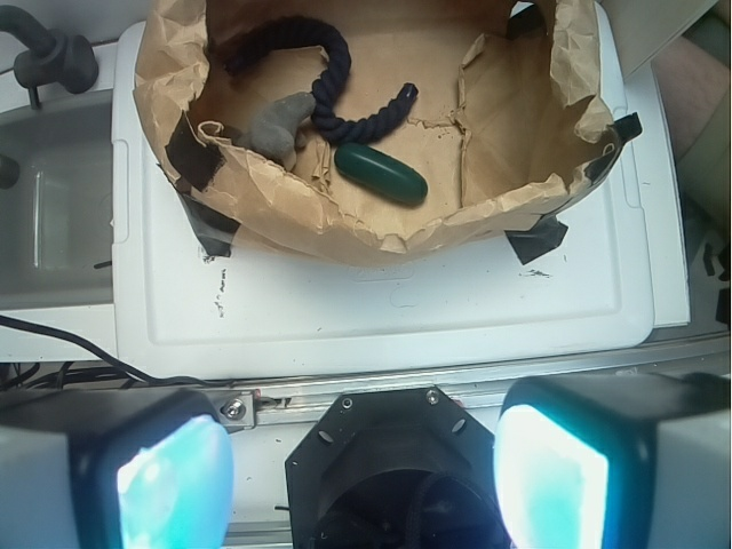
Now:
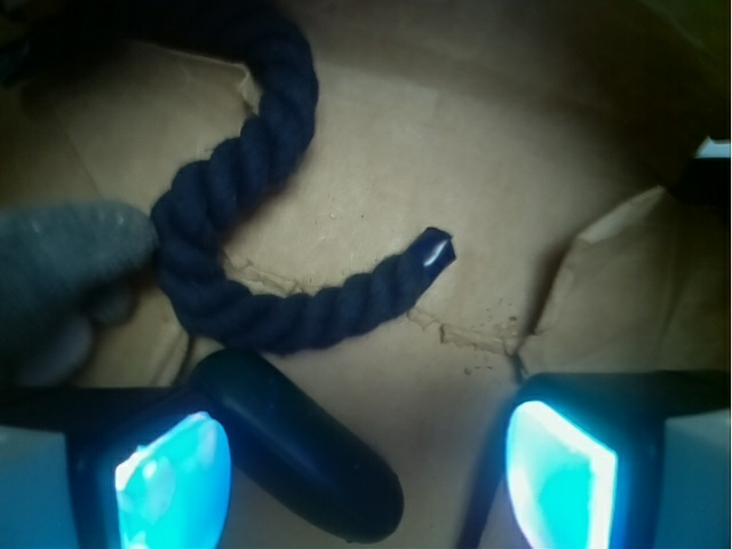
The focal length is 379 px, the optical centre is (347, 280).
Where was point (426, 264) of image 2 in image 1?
[407, 96]
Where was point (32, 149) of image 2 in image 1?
[244, 102]
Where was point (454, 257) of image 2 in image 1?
[418, 91]
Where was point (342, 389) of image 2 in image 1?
[391, 156]
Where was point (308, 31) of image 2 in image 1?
[336, 27]
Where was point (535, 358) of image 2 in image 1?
[464, 120]
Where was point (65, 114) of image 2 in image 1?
[253, 86]
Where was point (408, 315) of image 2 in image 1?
[408, 121]
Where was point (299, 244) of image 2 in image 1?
[357, 106]
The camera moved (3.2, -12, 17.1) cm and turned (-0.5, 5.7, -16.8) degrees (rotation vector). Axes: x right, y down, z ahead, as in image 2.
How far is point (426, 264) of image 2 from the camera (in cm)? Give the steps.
In image 1: (407, 96)
Lens distortion: small
Without the rotation = (407, 96) rotated by (0.5, -5.7, 16.8) degrees = (420, 115)
Disparity in y = 115 − 264 = -149 px
Pixels from centre = 115 − 280 = -165 px
Depth = (focal length × move down − pixels from centre × move ahead) / disparity = (379 × (-12) − (-165) × 17.1) / (-149) = (-4548 − (-2821.5)) / (-149) = -1726.5 / (-149) = 11.6 cm
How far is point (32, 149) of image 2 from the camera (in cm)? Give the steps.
In image 1: (244, 102)
Lens distortion: too large to triangulate
Estimated depth ≈ 10.6 cm
